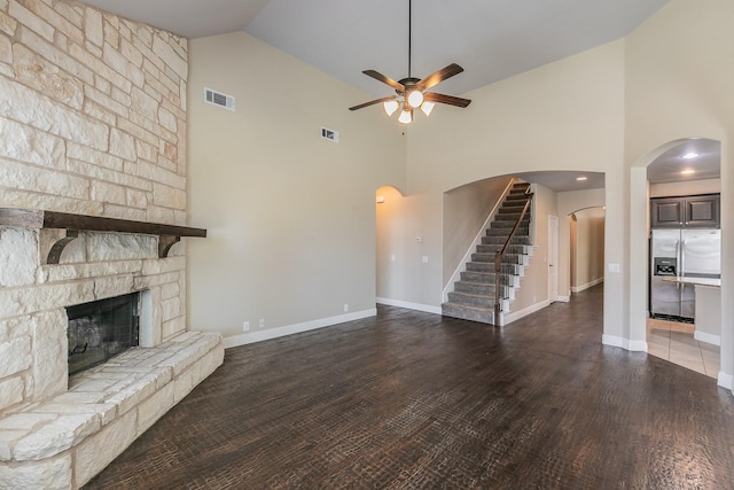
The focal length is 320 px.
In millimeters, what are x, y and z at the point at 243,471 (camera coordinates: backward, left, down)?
(-2090, 806, 1477)

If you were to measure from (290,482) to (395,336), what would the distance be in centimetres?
326

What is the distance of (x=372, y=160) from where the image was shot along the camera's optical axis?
253 inches

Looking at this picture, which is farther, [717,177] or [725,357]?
[717,177]

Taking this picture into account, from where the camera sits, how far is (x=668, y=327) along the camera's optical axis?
5.68 m

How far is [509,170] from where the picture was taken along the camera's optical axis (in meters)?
5.59

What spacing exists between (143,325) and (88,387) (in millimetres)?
970

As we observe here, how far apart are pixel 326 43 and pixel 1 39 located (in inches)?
143

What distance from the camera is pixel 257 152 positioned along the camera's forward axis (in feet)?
15.3

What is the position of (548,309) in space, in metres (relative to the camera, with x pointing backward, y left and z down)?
(-7.38, -4.20, 1.48)

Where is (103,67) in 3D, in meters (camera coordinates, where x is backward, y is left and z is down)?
(-2.78, 2.29, -1.54)

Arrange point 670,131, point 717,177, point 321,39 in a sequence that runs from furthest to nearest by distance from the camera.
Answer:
point 717,177 → point 321,39 → point 670,131

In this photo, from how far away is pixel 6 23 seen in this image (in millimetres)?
2053

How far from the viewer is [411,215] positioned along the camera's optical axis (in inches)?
280

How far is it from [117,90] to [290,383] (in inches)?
129

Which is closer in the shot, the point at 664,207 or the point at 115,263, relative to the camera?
the point at 115,263

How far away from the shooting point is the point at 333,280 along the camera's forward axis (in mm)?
5773

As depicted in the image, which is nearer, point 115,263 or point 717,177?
point 115,263

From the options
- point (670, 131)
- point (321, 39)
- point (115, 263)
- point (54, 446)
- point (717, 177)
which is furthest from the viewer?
point (717, 177)

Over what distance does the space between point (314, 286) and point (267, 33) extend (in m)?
3.85

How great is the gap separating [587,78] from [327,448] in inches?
234

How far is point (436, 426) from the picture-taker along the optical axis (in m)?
2.61

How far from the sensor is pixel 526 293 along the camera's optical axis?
266 inches
